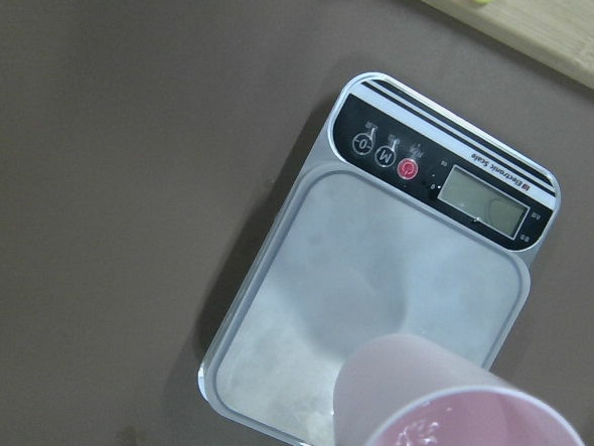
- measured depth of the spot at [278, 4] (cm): 26.2
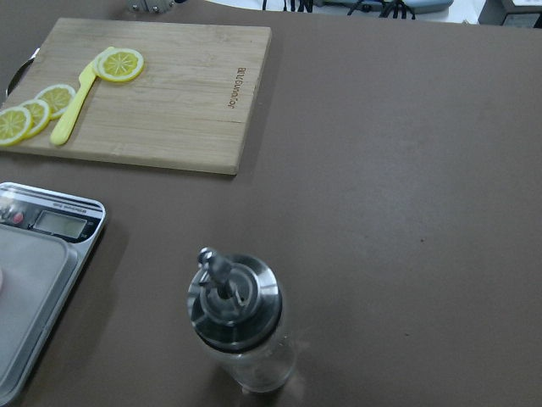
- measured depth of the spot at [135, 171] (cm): 46.2
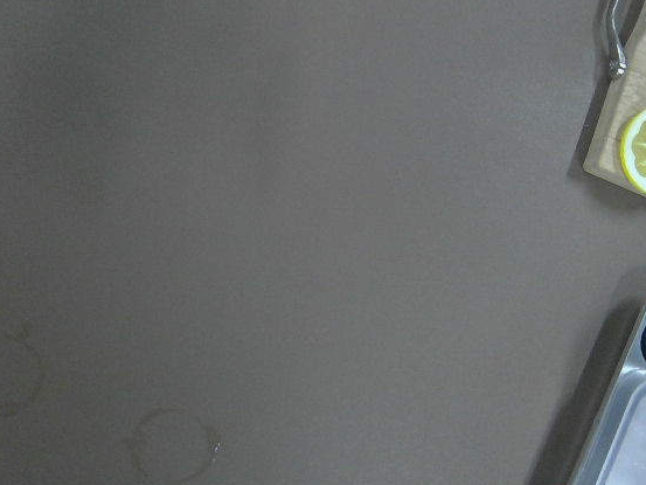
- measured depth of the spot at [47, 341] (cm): 30.0
